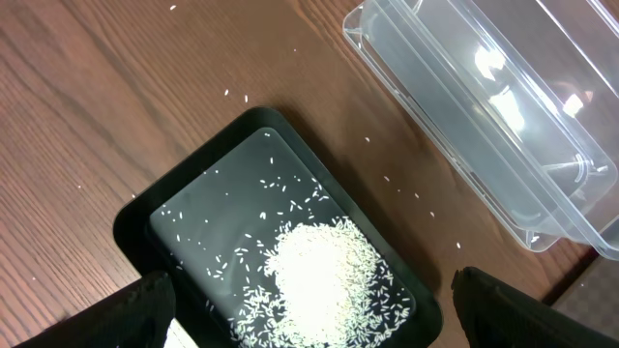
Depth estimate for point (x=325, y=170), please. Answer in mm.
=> 320 millimeters
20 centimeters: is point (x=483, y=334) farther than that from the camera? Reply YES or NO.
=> NO
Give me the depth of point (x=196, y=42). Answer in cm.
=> 33.9 centimeters
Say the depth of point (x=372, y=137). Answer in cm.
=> 33.8 centimeters
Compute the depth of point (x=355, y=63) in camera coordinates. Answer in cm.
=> 34.5 centimeters
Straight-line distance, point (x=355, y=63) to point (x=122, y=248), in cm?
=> 29.3 centimeters
